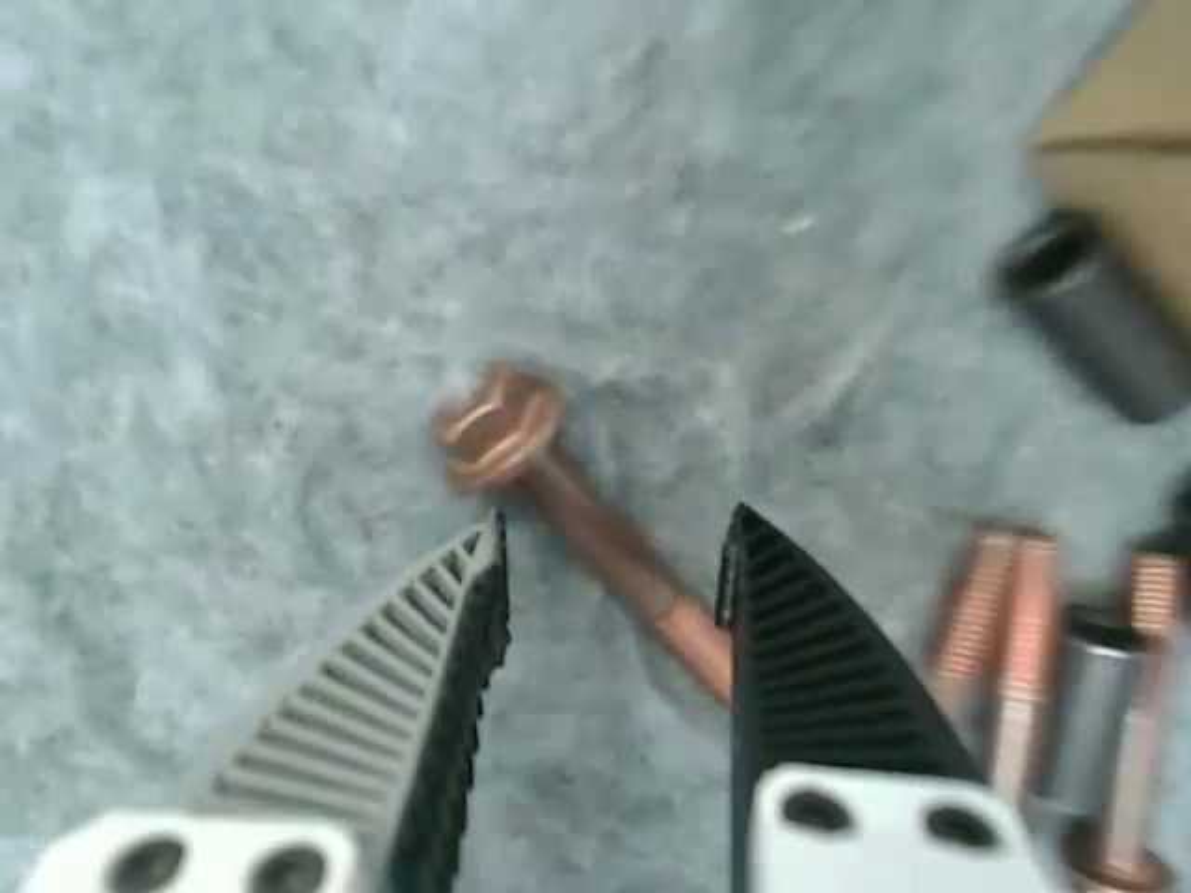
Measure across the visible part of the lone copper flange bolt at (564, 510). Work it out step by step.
Physical size ≈ 6.2 cm
Edges: (470, 393), (711, 693)
Size in pixels = √((711 − 470)² + (693 − 393)²) = 385 px
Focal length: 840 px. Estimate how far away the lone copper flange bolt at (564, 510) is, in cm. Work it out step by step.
Distance from the camera = focal length × physical size / size in pixels = 840 × 6.2 / 385 = 13.5 cm
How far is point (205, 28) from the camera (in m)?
0.110
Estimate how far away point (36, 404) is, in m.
0.121
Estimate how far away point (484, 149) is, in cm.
11.8
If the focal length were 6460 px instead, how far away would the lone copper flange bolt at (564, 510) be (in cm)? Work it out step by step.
Distance from the camera = focal length × physical size / size in pixels = 6460 × 6.2 / 385 = 104.0 cm
